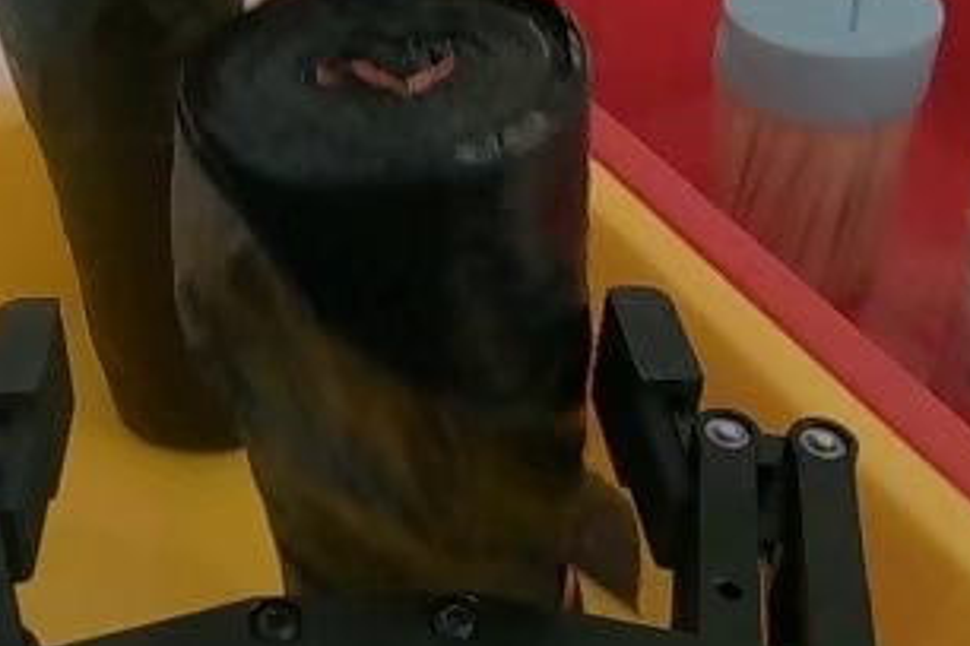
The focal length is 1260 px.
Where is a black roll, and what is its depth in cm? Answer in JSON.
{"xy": [381, 159], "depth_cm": 13.0}
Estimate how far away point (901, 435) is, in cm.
21.3
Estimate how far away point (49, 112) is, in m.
0.258
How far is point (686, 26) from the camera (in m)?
0.386
